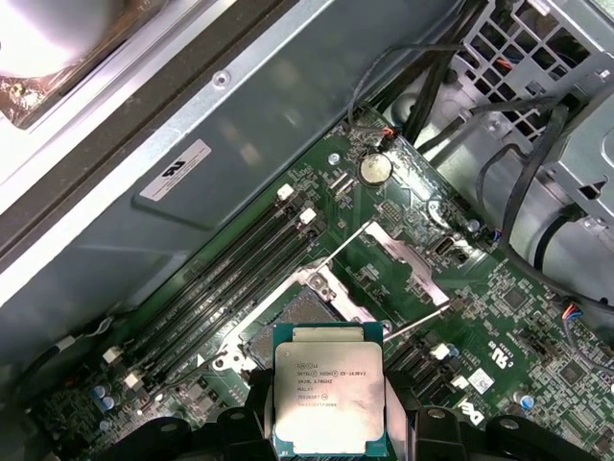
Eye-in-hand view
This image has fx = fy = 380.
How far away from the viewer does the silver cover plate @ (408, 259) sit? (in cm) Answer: 24.6 centimetres
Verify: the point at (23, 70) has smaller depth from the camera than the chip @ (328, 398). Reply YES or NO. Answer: NO
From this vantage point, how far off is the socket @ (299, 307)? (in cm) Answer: 24.5 centimetres
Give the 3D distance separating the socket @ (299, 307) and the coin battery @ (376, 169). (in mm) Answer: 102 millimetres
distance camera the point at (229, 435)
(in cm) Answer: 9.5 centimetres
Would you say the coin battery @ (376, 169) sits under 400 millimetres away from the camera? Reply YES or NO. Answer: YES
